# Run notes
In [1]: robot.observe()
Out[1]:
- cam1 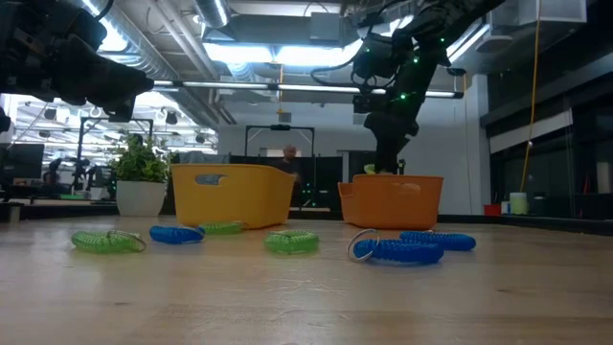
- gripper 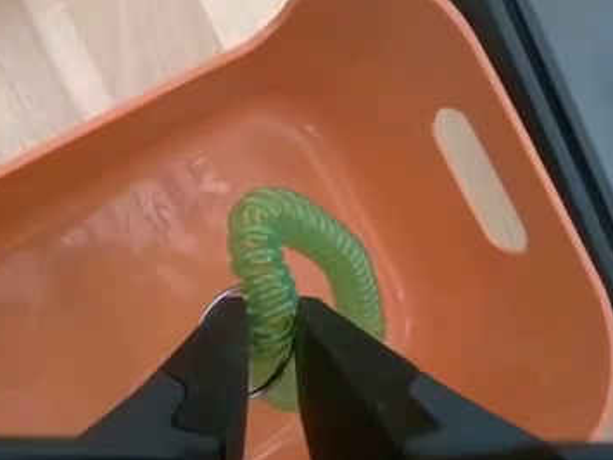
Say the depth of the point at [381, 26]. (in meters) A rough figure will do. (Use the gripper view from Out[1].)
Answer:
0.16 m
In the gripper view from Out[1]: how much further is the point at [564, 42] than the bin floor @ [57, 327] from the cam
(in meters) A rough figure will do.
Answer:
1.16 m
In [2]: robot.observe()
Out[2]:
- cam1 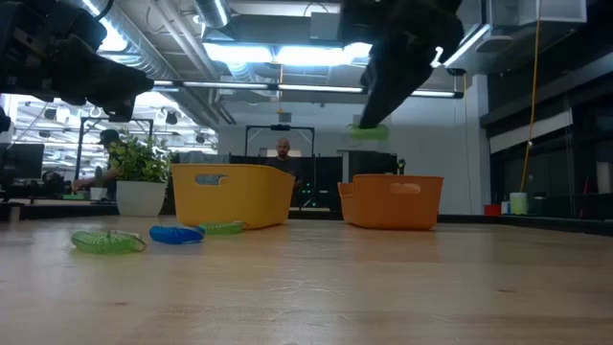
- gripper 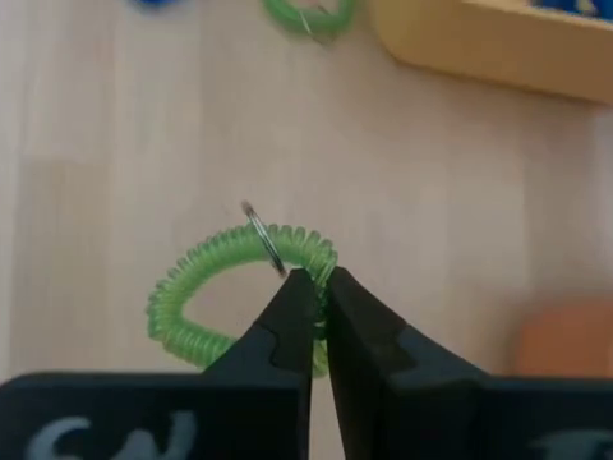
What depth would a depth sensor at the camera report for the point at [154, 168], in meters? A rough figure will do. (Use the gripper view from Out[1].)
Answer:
0.20 m
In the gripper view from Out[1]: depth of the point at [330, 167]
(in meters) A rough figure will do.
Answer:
0.22 m
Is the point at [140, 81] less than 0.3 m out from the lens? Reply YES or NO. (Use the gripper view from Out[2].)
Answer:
YES
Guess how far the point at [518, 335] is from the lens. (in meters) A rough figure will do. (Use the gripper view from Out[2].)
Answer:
0.23 m
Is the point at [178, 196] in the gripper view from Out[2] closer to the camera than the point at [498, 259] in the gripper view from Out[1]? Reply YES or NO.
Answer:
NO
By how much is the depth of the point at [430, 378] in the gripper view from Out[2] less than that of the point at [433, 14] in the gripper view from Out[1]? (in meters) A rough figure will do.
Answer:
0.10 m
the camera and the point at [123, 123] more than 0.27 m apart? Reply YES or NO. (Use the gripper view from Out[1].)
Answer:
NO
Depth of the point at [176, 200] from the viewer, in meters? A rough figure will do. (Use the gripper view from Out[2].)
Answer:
0.22 m
